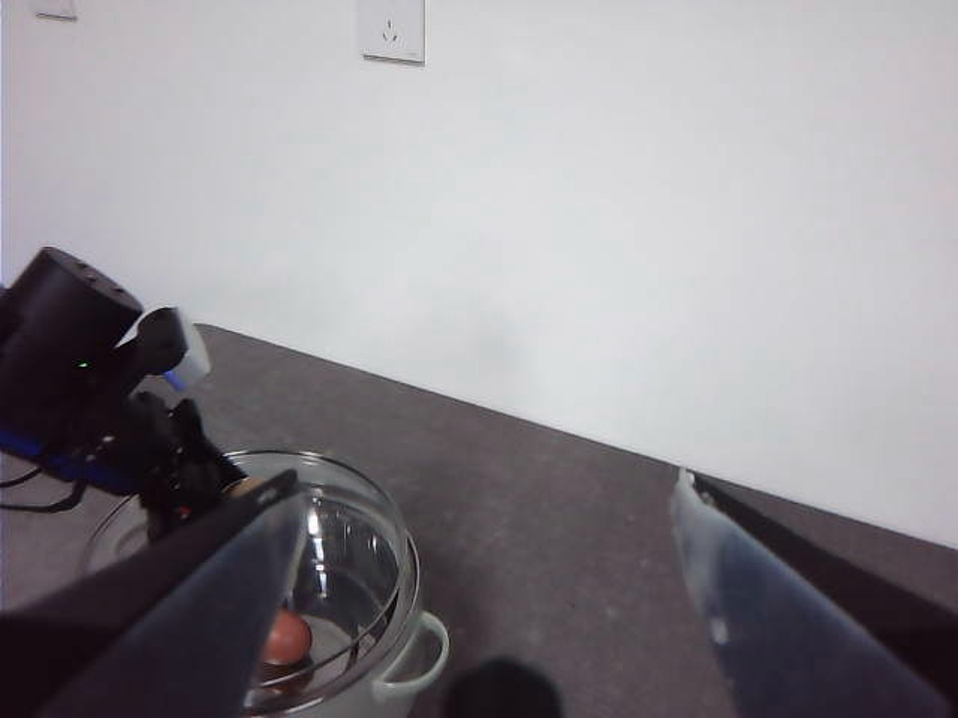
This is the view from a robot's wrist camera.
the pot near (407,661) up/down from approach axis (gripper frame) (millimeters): down: 324
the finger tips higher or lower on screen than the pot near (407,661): higher
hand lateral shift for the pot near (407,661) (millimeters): left: 61
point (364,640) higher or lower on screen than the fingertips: lower
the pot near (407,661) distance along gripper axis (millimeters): 275
